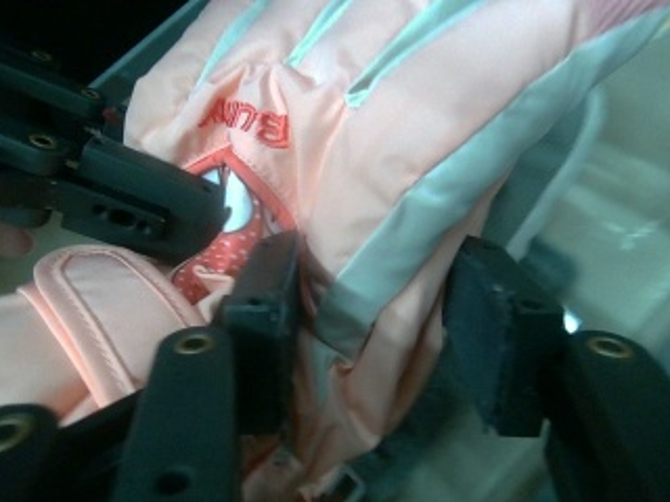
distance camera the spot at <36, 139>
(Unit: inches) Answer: 3.8 inches
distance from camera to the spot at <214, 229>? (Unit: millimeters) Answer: 99 millimeters
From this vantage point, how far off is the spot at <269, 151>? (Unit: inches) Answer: 3.8 inches
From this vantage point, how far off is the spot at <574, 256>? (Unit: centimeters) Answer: 17.6 centimeters
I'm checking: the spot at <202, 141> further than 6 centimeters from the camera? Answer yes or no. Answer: yes
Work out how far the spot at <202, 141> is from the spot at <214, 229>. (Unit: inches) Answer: 1.2 inches
